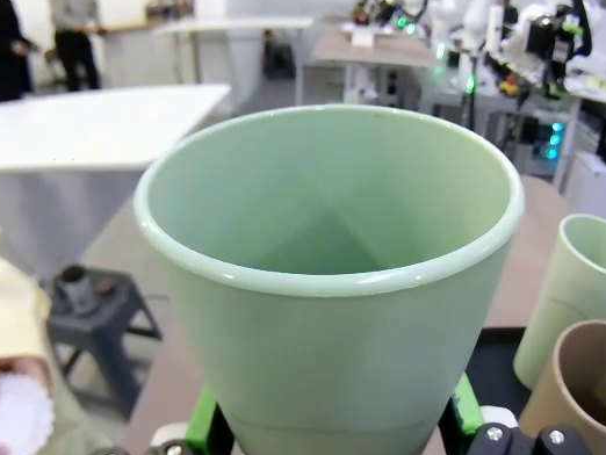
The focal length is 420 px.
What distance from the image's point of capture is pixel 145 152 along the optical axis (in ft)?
2.76

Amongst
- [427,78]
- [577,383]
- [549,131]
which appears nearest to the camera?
[577,383]

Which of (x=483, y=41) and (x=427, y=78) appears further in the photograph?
(x=427, y=78)

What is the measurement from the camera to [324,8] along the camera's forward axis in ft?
14.70

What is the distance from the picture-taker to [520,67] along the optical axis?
62.2 cm

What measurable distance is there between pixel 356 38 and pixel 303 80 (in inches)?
92.94

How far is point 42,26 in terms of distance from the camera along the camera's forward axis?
362.4 centimetres

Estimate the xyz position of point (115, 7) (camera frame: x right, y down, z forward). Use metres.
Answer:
(-1.824, -2.177, 3.485)

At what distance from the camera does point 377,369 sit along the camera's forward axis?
0.216 ft

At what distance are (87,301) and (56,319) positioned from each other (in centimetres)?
11.1

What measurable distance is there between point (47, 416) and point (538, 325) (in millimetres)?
423

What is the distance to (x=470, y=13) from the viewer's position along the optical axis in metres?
1.65

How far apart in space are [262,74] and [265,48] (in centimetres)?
31.4

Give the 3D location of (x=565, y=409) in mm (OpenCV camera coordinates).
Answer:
(135, 91, 172)

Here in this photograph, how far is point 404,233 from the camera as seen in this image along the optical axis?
0.12 metres

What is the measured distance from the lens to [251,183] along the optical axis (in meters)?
0.11

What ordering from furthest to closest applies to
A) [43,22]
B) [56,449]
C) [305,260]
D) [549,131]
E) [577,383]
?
[43,22], [549,131], [56,449], [577,383], [305,260]

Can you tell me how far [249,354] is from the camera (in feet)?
0.22

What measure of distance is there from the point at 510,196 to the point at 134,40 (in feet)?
13.16

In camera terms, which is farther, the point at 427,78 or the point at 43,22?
the point at 43,22

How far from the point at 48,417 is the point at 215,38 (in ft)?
11.47

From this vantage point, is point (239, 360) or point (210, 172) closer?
point (239, 360)

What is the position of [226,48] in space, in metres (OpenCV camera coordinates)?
(-0.631, -1.509, 3.302)
